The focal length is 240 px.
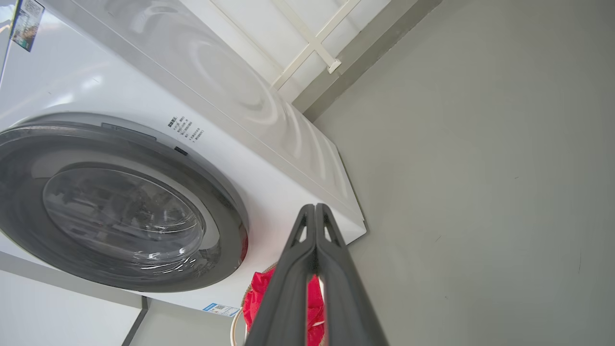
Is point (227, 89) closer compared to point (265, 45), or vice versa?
point (227, 89)

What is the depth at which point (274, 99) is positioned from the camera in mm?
738

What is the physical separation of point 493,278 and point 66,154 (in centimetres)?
75.8

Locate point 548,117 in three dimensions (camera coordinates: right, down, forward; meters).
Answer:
(0.503, -0.153, 0.467)

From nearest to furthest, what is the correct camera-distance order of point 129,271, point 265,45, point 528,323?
point 528,323 → point 129,271 → point 265,45

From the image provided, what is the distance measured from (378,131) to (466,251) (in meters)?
0.53

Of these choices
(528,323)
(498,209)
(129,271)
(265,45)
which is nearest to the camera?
(528,323)

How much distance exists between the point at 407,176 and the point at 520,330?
0.41 metres

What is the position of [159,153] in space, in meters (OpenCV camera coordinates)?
(-0.233, -0.060, 0.372)

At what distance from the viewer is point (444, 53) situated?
82.0 centimetres

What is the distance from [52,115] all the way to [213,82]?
263 mm

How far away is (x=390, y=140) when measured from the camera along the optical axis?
2.607 ft

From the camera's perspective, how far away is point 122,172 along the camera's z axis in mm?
425

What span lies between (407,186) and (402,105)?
363 mm

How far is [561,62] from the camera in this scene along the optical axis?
49.8cm

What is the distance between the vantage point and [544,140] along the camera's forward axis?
45.4cm

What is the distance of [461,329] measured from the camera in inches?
15.69

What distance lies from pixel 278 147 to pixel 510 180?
486 millimetres

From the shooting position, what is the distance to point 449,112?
67.0cm

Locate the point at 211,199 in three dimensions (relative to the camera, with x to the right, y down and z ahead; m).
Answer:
(-0.178, 0.016, 0.443)

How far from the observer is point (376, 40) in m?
1.10

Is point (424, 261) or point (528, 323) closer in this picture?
point (528, 323)

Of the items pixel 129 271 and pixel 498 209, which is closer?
pixel 498 209
